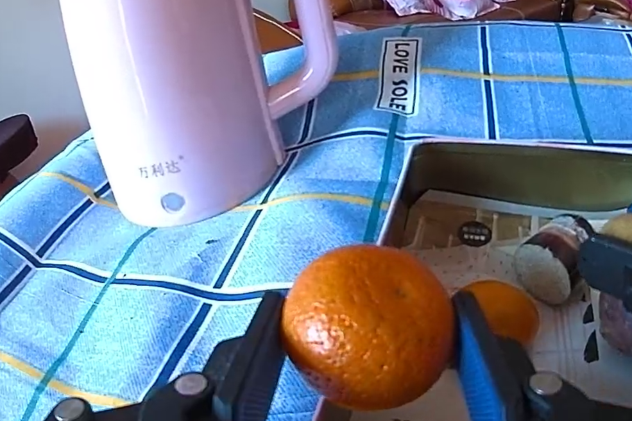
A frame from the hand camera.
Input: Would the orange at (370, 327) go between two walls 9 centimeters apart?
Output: yes
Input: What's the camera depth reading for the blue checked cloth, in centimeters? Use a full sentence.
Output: Seen from the camera, the blue checked cloth lies at a depth of 20.8 centimeters.
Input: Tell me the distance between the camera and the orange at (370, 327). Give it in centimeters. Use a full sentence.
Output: The camera sees the orange at (370, 327) at a depth of 9.7 centimeters.
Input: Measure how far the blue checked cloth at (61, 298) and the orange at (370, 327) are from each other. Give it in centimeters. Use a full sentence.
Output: A string stretched from the blue checked cloth at (61, 298) to the orange at (370, 327) would measure 22.3 centimeters.
